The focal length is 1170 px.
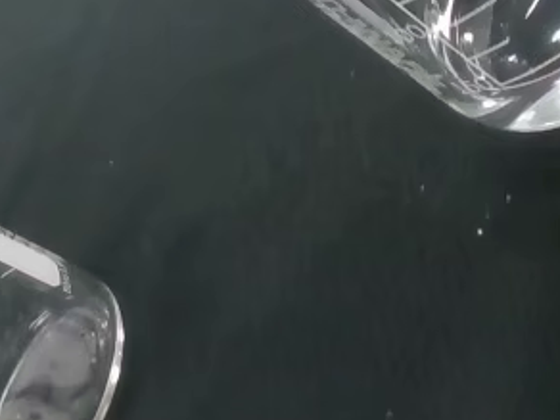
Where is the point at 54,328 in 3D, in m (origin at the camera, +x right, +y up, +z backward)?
(-0.052, -0.027, -0.273)

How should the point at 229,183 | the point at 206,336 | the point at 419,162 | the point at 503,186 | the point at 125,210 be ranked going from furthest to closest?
the point at 125,210, the point at 229,183, the point at 206,336, the point at 419,162, the point at 503,186

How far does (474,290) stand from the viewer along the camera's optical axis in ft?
0.682

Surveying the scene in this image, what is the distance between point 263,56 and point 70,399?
0.325ft

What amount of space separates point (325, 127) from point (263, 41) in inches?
1.97

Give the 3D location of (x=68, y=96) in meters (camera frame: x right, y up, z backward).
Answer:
(-0.071, 0.038, -0.388)

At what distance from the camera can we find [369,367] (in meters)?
0.219

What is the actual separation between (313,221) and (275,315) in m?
0.022

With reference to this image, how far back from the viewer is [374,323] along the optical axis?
0.223 m

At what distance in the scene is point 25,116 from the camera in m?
0.408

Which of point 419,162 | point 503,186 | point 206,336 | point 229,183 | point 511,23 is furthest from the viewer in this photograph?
point 229,183

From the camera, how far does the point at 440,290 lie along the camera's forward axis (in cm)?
21.4

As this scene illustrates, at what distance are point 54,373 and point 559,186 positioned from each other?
12.7cm

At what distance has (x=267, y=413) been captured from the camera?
9.23 inches

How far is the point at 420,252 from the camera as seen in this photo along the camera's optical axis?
22.3cm

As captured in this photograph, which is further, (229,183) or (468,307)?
(229,183)

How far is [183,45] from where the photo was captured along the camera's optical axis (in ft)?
1.120

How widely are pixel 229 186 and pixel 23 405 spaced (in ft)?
0.227

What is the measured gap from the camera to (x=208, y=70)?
322 millimetres

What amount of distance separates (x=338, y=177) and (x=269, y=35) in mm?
67

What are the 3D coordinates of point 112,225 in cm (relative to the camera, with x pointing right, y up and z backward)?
(-4.6, -0.4, -32.1)

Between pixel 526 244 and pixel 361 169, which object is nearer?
pixel 526 244

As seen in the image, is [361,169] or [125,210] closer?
[361,169]
